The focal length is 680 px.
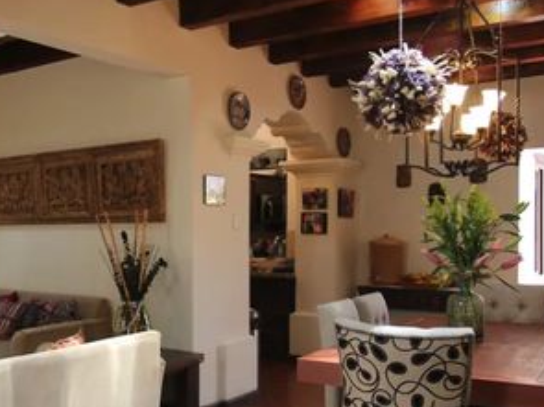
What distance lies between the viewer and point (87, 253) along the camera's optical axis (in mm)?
5318

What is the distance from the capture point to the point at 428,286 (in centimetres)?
647

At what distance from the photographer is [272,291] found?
7.00m

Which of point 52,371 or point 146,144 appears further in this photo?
point 146,144

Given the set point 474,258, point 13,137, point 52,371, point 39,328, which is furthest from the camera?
point 13,137

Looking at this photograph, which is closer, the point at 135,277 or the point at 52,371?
the point at 52,371

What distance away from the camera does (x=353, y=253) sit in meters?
7.09

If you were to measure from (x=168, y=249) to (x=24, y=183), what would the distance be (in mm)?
1710

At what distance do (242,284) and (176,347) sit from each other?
0.80 m

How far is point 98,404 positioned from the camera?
118 inches

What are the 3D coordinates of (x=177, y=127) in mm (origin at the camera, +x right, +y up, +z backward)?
(-677, 531, -4792)

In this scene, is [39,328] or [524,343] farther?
[39,328]

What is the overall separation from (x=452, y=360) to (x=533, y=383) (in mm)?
491

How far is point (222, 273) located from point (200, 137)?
3.37 ft

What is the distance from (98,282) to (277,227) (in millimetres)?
3914

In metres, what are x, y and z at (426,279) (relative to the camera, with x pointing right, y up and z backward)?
(1.38, -0.71, -6.63)

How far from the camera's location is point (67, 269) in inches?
214

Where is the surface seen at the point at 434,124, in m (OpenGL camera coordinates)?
(0.71, 0.35, -3.27)

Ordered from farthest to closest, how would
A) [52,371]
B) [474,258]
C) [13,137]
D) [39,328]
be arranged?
[13,137], [39,328], [474,258], [52,371]

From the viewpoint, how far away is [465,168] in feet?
12.2

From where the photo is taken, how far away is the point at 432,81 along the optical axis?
309 centimetres

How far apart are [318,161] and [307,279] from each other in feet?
3.75

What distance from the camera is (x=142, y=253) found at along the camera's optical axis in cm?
481
